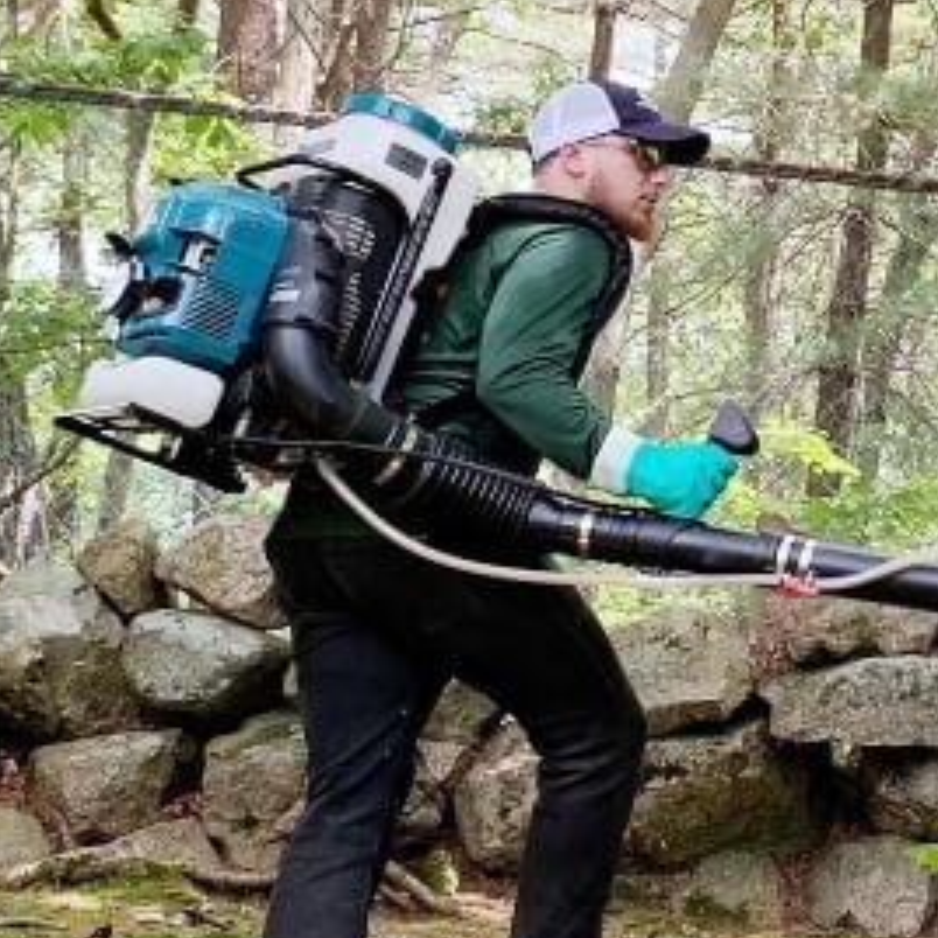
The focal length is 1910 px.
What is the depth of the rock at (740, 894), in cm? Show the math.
Edges: (676, 894), (791, 894)
True size ≈ 36.9 cm
Apparent size = 791 - 676 = 115 px
Depth = focal length * true size / apparent size = 1910 * 36.9 / 115 = 612.9 cm
